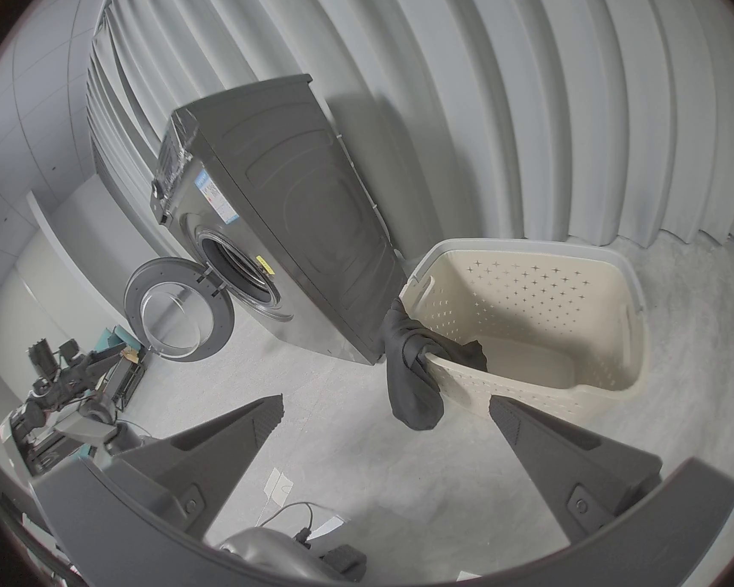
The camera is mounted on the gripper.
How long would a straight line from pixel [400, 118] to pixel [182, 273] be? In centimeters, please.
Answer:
It comes to 90.5 cm.
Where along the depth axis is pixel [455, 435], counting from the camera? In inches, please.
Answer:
The camera is 18.8 in from pixel [455, 435].
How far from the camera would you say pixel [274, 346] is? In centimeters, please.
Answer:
Pixel [274, 346] sits about 108.7 cm away.
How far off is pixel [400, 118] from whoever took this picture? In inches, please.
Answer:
Close to 22.5 in.
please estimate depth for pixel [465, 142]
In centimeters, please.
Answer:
Roughly 59.3 cm.
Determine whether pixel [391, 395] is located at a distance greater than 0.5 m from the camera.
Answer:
no
